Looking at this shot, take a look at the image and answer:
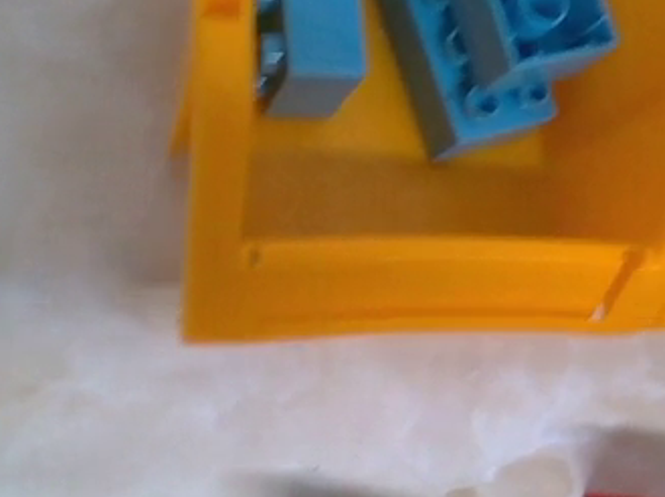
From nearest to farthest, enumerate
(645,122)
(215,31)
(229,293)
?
1. (215,31)
2. (229,293)
3. (645,122)

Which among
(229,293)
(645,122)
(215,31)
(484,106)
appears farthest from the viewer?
(484,106)

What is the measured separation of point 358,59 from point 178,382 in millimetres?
91

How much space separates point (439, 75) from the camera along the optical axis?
211mm

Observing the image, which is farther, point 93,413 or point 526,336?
point 526,336

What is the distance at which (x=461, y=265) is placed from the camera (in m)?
0.180

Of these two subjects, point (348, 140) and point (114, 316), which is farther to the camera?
point (348, 140)

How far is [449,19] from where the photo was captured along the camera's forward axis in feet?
0.697

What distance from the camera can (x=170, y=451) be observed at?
19.6 centimetres

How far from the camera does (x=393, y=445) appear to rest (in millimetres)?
213

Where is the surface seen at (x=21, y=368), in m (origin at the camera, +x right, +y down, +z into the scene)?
(-0.075, 0.029, 0.190)

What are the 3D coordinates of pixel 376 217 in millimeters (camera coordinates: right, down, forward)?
(12, -9, 221)

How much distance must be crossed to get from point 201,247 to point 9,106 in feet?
0.258

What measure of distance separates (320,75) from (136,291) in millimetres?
71

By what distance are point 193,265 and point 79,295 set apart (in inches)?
2.02

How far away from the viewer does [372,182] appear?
22.2cm

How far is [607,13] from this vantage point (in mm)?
199

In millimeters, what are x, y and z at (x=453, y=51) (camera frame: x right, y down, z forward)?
(32, -51, 209)

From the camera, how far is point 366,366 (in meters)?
0.214

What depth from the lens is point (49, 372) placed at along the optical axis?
0.627 feet

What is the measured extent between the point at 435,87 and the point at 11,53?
0.360 ft
